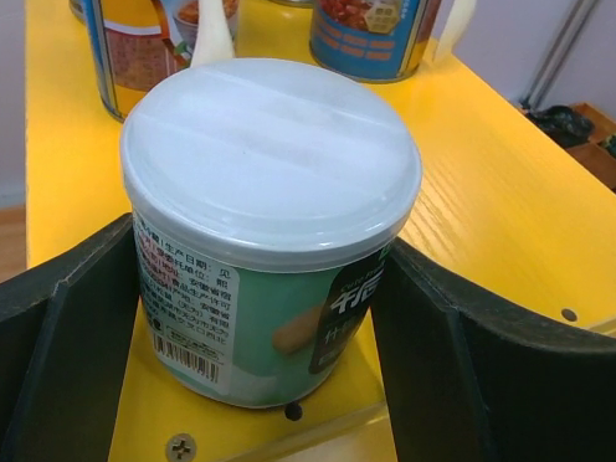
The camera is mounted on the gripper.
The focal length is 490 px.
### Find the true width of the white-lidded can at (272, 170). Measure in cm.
5.8

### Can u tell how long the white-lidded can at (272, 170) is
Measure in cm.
8.9

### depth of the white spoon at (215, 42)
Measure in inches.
7.4

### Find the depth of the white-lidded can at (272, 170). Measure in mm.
97

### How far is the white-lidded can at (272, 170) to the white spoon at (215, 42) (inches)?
4.1

